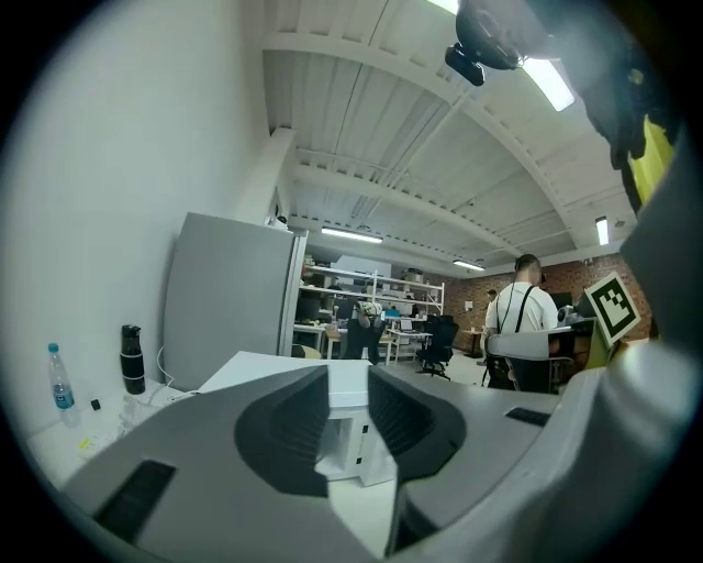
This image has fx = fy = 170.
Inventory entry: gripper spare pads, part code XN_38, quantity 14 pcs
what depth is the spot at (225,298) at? Approx. 0.55 m.
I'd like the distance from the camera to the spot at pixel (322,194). Approx. 2.61 m.
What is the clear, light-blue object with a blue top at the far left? It is a plastic water bottle.
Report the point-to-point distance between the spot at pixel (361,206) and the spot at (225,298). Approx. 2.79 m.
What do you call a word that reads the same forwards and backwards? A palindrome
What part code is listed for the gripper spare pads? XN_38
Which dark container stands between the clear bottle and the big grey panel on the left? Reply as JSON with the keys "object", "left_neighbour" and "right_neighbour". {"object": "black bottle", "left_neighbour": "clear plastic bottle", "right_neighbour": "big grey panel"}
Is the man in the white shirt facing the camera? No, his back is turned to the camera.
